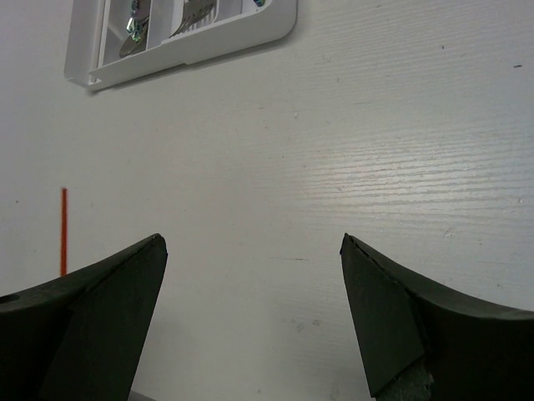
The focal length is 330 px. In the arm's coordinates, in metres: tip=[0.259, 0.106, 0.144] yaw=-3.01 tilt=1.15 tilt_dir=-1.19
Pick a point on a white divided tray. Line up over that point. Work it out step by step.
White divided tray: pixel (238, 25)
Where the gripper would land: (338, 254)
Error right in the image ≈ -0.071 m
Error up in the image ≈ 0.204 m
Image right, in the arm's axes = (cos(yaw), sin(yaw)) = (cos(-3.01), sin(-3.01)) = (-0.991, -0.131)
Image up, in the arm's axes = (-sin(yaw), cos(yaw)) = (0.131, -0.991)
Move = error right · image right + error up · image up = -0.071 · (-0.991, -0.131) + 0.204 · (0.131, -0.991) = (0.097, -0.193) m
Goal = tip + move = (0.259, 0.106) + (0.097, -0.193) = (0.356, -0.087) m
Distance to move = √(0.097² + (-0.193)²) = 0.216 m
Lined up before moving (within 0.02 m)? 0.216 ≥ 0.02, so no
